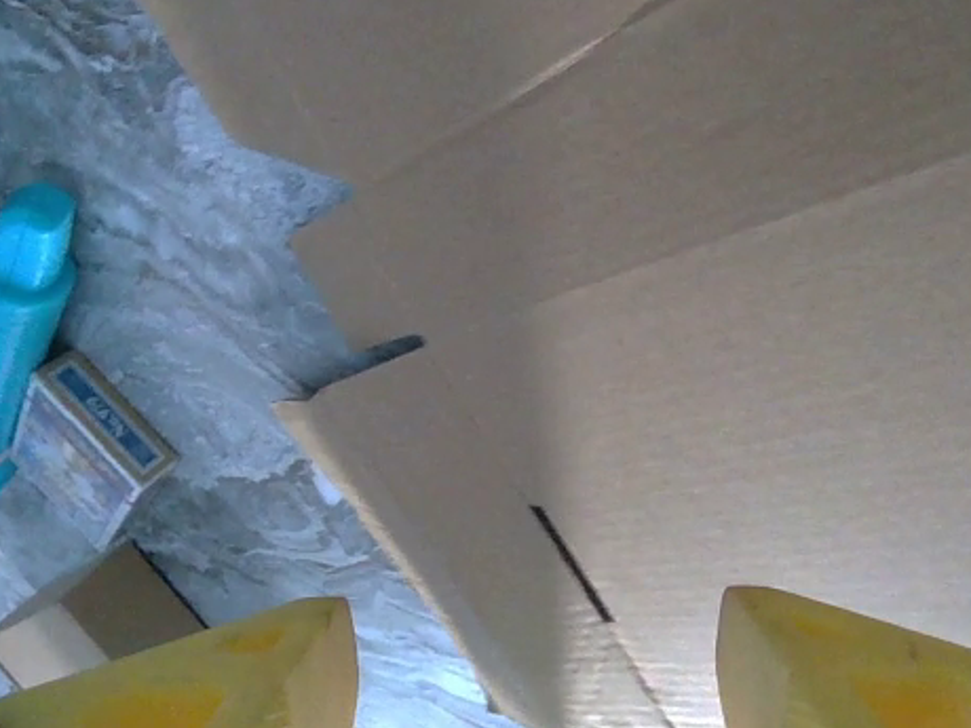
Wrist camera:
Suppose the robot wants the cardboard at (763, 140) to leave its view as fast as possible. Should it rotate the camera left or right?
left
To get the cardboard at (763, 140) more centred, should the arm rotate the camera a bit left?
no
